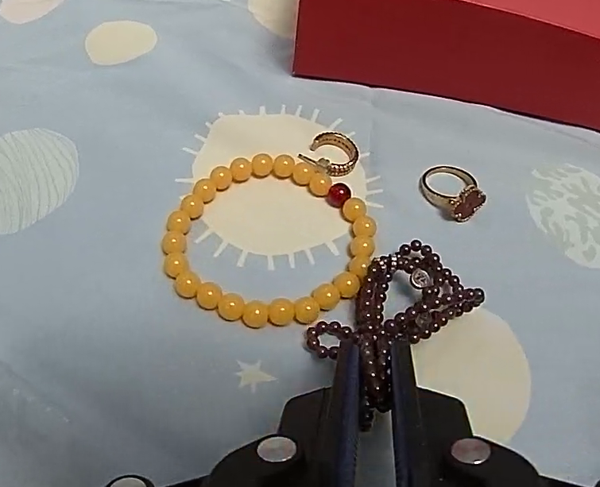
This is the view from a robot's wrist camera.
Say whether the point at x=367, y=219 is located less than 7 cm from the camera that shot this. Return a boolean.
False
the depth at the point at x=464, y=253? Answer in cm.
15.7
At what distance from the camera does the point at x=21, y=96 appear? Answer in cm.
17.9
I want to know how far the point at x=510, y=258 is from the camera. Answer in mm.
157
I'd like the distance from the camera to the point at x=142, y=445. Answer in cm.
11.9
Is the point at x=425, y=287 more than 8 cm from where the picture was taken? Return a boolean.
True
